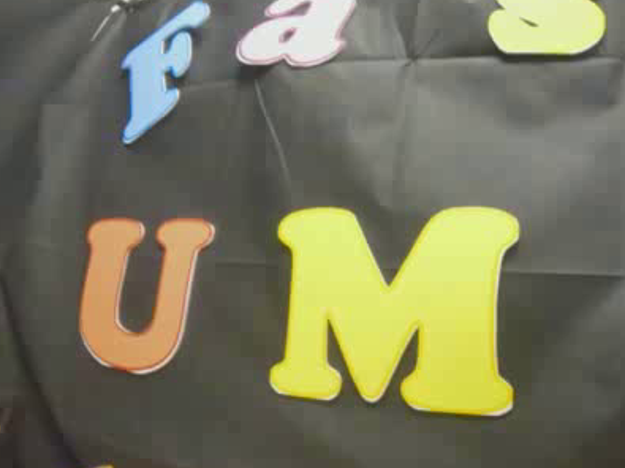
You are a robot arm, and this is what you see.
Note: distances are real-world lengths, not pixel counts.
As the crow flies, the point at (469, 361) to the point at (92, 252) is 70.7 centimeters.
The point at (92, 252) appears at a camera distance of 90.4 centimeters.
Looking through the camera, the point at (469, 361) is about 59.1 centimeters away.
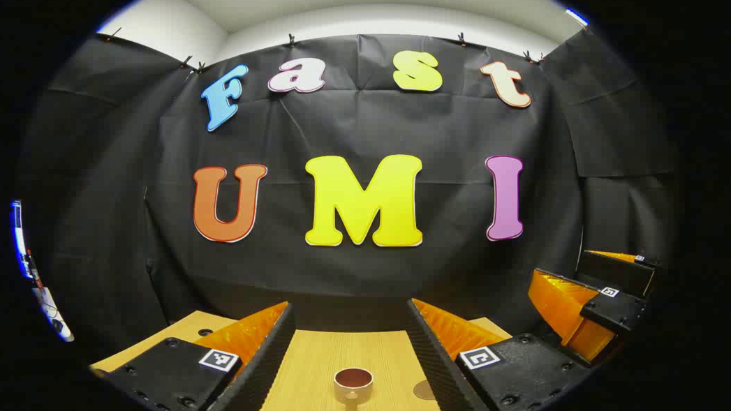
As the crow flies, the point at (288, 51) to the point at (437, 215) is 85.8 centimeters.
The point at (288, 51) appears at a camera distance of 62.8 centimeters.
Looking through the camera, the point at (278, 266) is about 55.2 centimeters away.
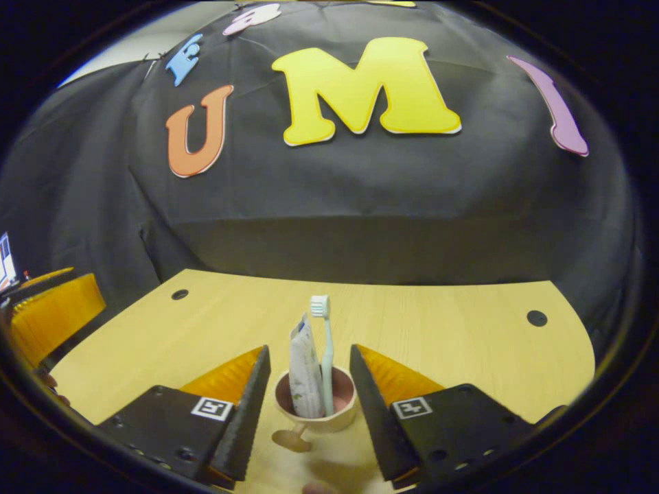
As the crow flies, the point at (229, 185) to the point at (222, 371) is 58.0 centimeters.
The point at (269, 210) appears at a camera distance of 53.8 centimeters.
Looking through the camera, the point at (222, 371) is about 9.5 centimeters away.
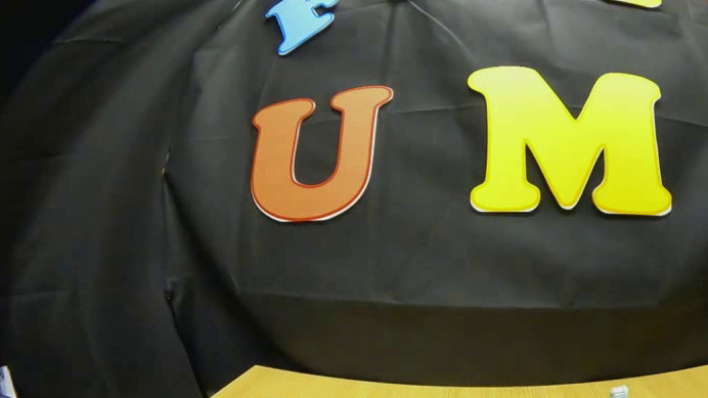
As the crow flies, the black cloth at (445, 266) to the point at (678, 303) is 42.7 centimeters.
The black cloth at (445, 266) appears at a camera distance of 47.8 centimeters.
Looking through the camera, the point at (576, 282) is about 39.8 centimeters away.
